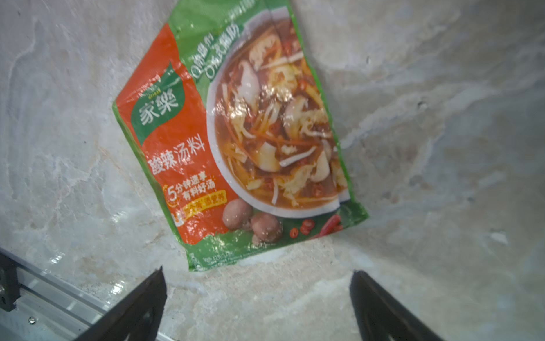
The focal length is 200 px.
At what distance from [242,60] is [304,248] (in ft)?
0.364

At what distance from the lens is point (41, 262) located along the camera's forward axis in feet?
0.644

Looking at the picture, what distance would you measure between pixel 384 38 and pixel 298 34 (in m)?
0.041

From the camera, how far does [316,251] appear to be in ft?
0.420

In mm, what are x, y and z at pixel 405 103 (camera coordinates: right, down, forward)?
(66, -31, 102)

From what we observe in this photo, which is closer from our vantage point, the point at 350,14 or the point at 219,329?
the point at 350,14

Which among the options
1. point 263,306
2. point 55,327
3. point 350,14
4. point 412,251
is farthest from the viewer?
point 55,327

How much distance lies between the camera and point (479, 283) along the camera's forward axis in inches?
4.52

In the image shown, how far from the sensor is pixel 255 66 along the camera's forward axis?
3.92 inches

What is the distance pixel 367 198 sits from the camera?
11.5 centimetres

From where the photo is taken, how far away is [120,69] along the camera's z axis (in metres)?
0.126

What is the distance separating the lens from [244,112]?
4.04 inches

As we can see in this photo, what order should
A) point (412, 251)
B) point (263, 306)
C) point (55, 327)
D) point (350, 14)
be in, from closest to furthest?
1. point (350, 14)
2. point (412, 251)
3. point (263, 306)
4. point (55, 327)

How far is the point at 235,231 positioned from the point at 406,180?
0.325ft

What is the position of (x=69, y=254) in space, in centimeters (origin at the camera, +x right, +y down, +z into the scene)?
(-20.6, 7.9, 18.3)

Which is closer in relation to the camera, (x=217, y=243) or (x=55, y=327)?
(x=217, y=243)

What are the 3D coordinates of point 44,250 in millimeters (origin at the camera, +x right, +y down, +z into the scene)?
(-243, 80, 190)

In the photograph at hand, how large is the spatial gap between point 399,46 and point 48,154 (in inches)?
10.50

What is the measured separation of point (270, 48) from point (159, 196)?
10.7cm

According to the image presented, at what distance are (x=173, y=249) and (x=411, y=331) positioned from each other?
0.502ft

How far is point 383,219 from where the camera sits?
0.116 meters

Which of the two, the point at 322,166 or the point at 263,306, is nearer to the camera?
the point at 322,166

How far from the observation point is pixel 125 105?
0.113 m
